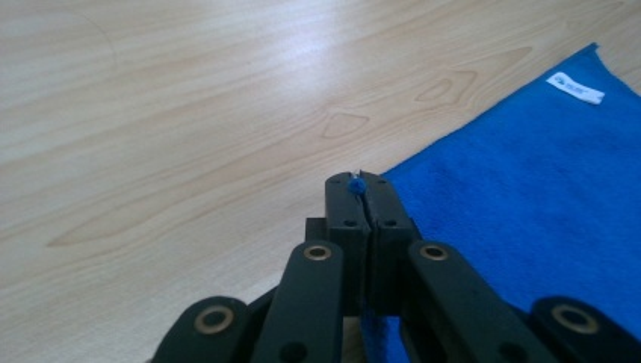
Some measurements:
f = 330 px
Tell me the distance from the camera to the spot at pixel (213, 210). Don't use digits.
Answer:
Fourteen centimetres
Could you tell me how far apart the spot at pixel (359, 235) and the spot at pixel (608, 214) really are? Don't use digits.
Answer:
Seventeen centimetres
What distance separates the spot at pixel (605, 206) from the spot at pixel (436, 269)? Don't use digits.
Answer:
Sixteen centimetres
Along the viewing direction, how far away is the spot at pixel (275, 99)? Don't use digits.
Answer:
Eighteen centimetres
